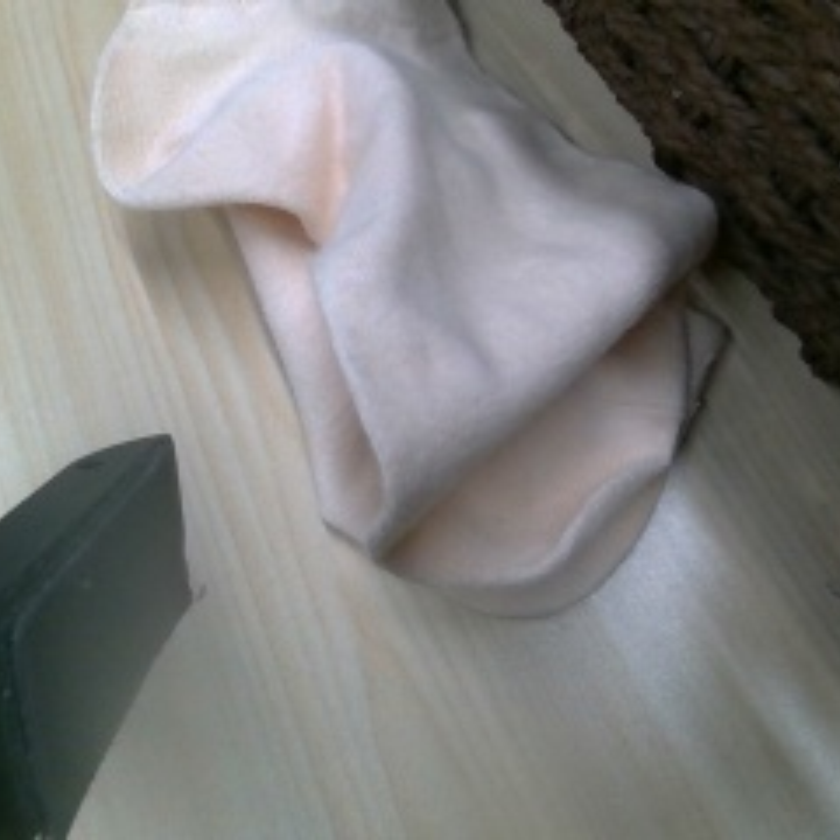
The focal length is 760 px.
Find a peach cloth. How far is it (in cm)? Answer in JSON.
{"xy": [467, 253], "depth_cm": 12.5}
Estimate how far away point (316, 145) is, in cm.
14.5
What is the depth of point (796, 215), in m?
0.129
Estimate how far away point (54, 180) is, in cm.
18.4
